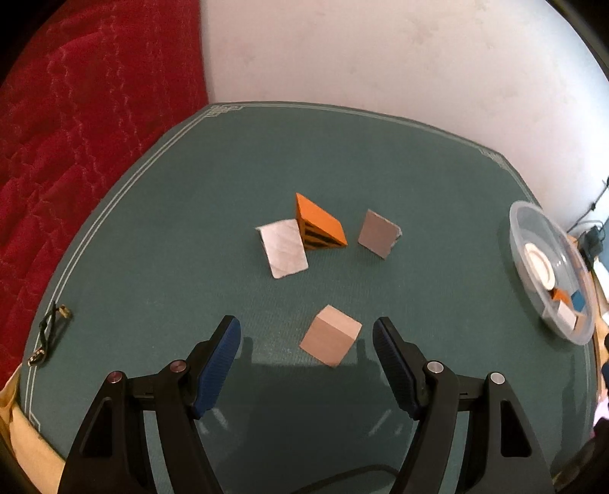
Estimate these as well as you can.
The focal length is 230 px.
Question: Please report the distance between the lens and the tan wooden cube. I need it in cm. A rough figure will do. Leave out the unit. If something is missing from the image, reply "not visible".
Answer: 13

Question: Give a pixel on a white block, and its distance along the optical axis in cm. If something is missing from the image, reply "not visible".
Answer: (284, 249), 18cm

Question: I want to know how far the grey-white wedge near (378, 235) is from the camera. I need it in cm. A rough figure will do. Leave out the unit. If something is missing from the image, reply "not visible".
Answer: 18

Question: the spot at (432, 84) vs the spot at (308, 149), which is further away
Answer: spot at (432, 84)

